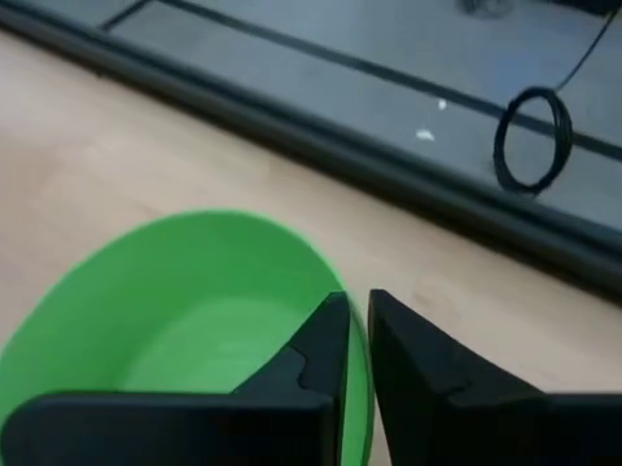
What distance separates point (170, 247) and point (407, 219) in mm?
110

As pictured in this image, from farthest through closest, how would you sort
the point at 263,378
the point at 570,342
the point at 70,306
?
the point at 570,342
the point at 70,306
the point at 263,378

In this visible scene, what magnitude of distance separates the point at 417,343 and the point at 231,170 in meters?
0.166

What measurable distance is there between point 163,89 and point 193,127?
0.092 ft

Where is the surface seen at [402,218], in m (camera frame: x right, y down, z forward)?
(0.044, -0.007, 0.198)

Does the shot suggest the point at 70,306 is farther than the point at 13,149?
No

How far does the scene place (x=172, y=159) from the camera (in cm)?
22.3

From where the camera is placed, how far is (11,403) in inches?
4.55

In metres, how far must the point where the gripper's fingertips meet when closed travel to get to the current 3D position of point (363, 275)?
0.075

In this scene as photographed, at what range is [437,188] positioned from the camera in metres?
0.184

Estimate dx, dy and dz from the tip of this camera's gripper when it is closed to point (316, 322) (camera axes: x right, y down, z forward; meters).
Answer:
(-0.010, -0.001, -0.026)

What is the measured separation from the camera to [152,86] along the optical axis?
23.9cm

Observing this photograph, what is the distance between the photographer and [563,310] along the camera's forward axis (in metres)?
0.171

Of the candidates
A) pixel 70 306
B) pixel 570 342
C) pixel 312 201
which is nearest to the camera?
pixel 70 306

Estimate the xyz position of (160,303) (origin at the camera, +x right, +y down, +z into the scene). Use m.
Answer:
(-0.054, 0.025, 0.147)

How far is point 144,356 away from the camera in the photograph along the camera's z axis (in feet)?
0.478

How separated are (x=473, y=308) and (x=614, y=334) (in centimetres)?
5.6

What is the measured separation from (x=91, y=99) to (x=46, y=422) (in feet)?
0.864

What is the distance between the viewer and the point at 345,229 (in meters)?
0.197

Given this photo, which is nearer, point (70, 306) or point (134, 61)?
point (70, 306)

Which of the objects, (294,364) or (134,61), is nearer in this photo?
(294,364)

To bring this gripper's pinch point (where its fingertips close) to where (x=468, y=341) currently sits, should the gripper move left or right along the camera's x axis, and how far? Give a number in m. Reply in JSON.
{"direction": "right", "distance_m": 0.052}

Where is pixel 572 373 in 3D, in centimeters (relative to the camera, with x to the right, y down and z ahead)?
(10.1, 5.4, 15.8)

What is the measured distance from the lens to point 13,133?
0.243 meters

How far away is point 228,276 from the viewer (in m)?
0.149

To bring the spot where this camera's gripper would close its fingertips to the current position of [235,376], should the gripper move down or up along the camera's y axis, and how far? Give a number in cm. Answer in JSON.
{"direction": "down", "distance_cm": 3.0}

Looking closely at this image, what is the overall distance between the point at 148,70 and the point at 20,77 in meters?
0.107
